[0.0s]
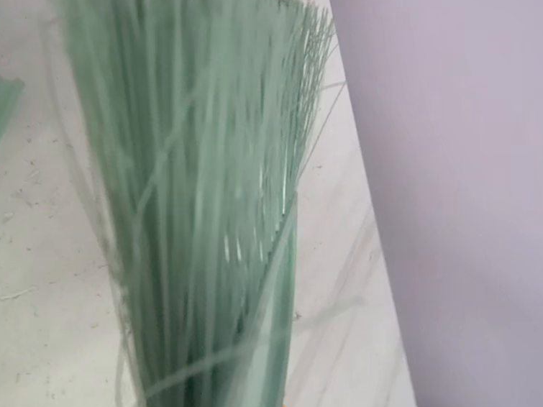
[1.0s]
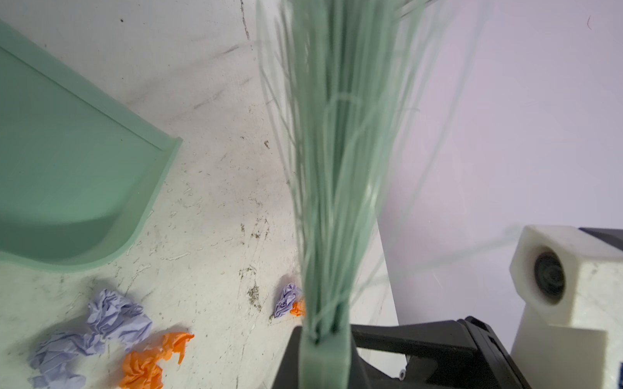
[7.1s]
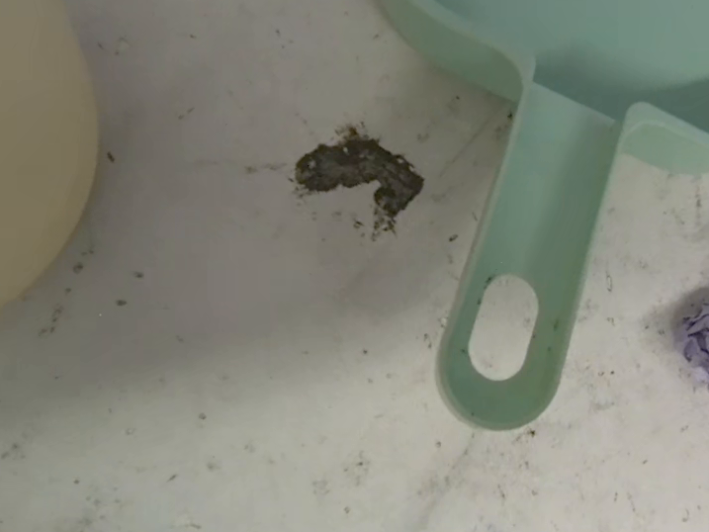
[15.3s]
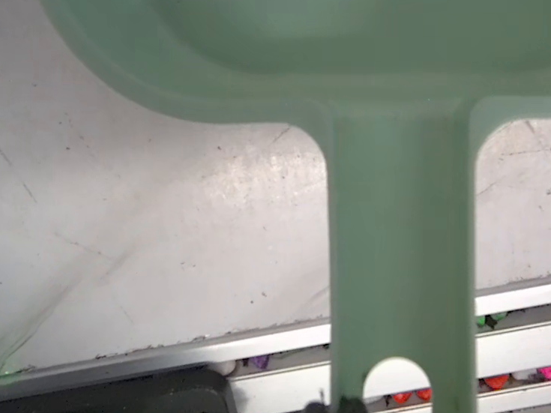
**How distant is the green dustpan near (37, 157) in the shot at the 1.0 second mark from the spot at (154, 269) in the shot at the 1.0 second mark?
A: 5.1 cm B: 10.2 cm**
B

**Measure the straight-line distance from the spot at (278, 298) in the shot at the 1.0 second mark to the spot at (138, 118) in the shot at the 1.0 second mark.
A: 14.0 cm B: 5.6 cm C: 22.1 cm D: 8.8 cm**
C

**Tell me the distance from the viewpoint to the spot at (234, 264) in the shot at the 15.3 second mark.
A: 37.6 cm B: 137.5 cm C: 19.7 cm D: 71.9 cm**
C

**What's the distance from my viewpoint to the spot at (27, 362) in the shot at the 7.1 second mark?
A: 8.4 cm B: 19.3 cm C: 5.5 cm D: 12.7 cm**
B

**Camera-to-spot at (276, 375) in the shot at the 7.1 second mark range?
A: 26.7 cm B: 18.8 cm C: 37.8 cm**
B

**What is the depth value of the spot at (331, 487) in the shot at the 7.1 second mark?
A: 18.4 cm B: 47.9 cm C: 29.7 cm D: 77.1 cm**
A

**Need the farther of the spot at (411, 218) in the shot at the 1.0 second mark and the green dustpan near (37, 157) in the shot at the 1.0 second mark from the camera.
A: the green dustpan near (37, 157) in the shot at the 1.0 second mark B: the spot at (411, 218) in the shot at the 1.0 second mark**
B

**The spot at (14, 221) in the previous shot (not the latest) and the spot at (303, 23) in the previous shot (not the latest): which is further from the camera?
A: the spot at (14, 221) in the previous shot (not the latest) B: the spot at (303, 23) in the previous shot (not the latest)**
B

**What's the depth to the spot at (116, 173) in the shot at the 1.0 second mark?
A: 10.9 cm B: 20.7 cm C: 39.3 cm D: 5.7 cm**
B

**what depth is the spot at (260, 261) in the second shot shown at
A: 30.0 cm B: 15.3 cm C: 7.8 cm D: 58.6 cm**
A

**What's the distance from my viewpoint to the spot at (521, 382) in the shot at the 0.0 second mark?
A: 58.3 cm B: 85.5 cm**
A

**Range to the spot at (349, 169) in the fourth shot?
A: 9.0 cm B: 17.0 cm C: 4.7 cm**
A

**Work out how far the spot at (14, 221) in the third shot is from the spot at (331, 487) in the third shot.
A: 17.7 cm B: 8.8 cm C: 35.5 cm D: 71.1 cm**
B

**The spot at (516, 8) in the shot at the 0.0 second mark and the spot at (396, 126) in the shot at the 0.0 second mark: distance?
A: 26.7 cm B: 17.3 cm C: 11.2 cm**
B

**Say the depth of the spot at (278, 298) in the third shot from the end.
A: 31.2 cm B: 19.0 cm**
A

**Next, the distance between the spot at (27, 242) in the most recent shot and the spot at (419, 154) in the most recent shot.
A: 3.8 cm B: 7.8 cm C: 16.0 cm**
C

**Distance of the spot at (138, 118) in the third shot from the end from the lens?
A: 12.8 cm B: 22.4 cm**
B

